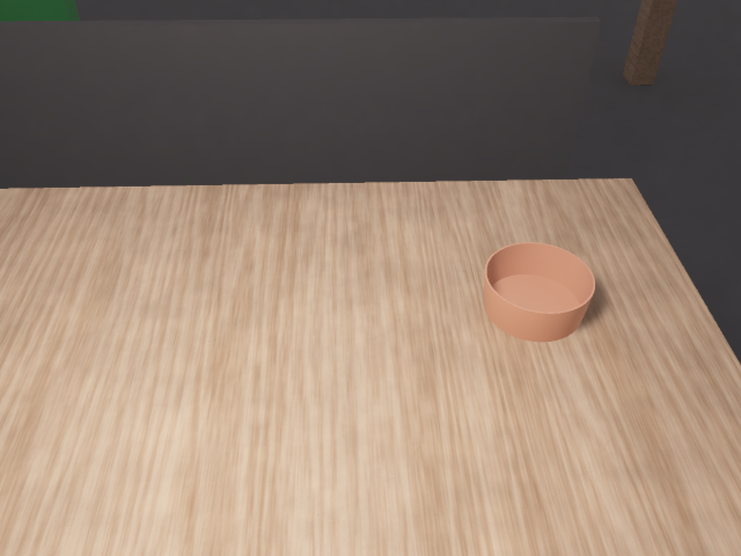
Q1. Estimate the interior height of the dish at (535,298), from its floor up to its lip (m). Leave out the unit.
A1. 0.041

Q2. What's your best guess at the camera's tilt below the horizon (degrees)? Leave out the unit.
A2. 41

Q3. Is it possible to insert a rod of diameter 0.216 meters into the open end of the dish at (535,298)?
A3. no

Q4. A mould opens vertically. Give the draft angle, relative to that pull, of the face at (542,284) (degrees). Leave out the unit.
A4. 90

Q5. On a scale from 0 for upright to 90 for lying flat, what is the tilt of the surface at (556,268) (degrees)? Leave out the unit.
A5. 6

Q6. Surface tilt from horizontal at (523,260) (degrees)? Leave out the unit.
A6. 84

